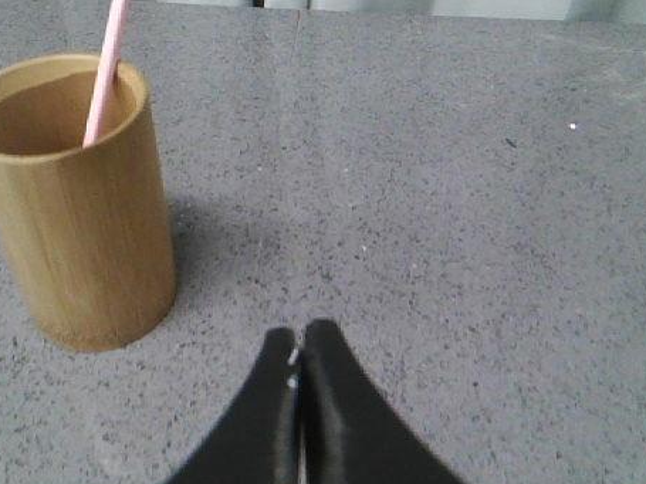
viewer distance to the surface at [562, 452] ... 33.6 cm.
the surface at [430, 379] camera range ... 36.0 cm.
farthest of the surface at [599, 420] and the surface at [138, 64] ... The surface at [138, 64].
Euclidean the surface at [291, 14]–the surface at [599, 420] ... 43.1 cm.
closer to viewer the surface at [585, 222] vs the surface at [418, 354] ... The surface at [418, 354].
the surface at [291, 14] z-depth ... 62.3 cm.
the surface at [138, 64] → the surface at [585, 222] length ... 35.9 cm.
